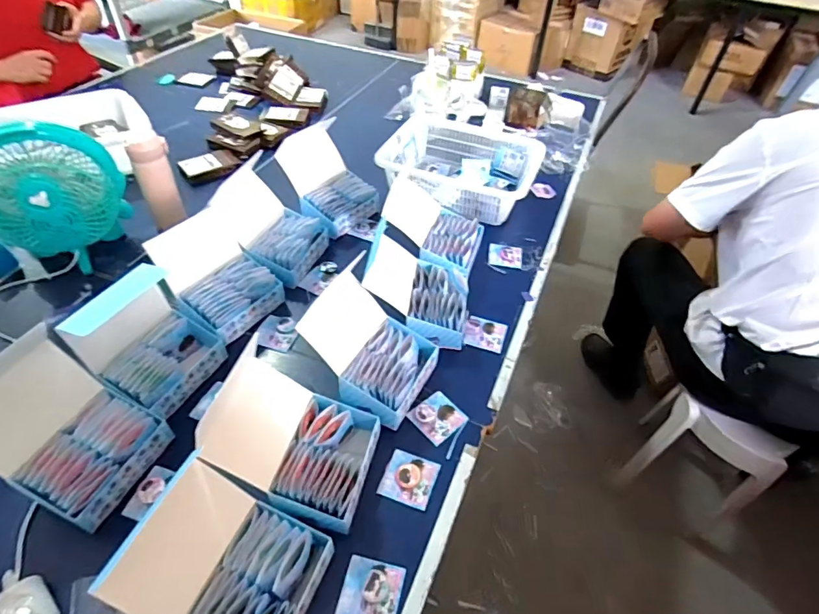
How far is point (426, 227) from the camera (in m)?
0.86
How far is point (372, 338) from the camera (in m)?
0.65
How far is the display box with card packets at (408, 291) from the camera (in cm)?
81.9
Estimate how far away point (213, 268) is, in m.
0.73
